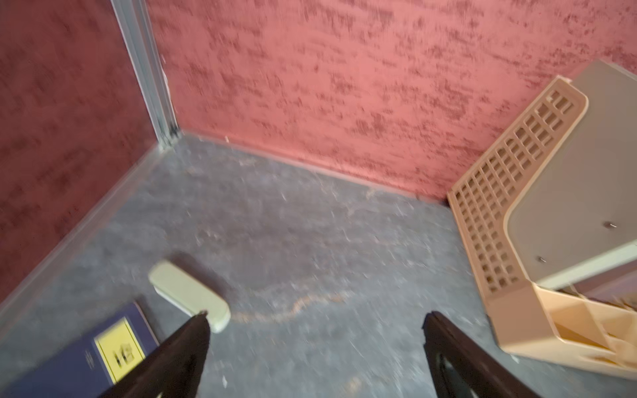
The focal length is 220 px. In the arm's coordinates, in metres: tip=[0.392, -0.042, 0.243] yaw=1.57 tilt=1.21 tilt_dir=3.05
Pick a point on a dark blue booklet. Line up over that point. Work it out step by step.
Dark blue booklet: at (103, 348)
Where the gripper would land: (270, 380)
Offset right in the picture ≈ -0.182 m
Offset up in the picture ≈ 0.021 m
Picture right, in the arm's axes = (cos(yaw), sin(yaw)) = (cos(1.57), sin(1.57)) = (0.001, 1.000)
Picture up, in the arm's axes = (-sin(yaw), cos(yaw)) = (-1.000, 0.001)
Move = offset right * picture right + offset up * picture up = -0.182 * (0.001, 1.000) + 0.021 * (-1.000, 0.001) = (-0.021, -0.182) m
Goal = tip + move = (0.392, -0.042) + (-0.021, -0.182) = (0.371, -0.224) m
Distance to move = sqrt((-0.021)^2 + (-0.182)^2) = 0.183 m
Lined up to begin with (within 0.02 m)? 0.183 >= 0.02, so no
